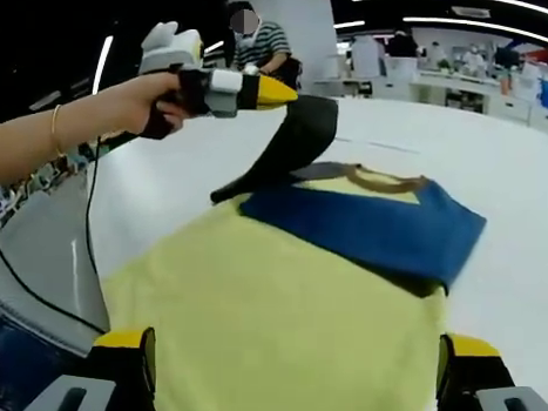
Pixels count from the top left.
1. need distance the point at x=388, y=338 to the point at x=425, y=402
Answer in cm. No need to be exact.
6 cm
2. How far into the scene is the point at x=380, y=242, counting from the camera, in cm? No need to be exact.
24 cm
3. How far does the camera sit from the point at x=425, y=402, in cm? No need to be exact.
10 cm
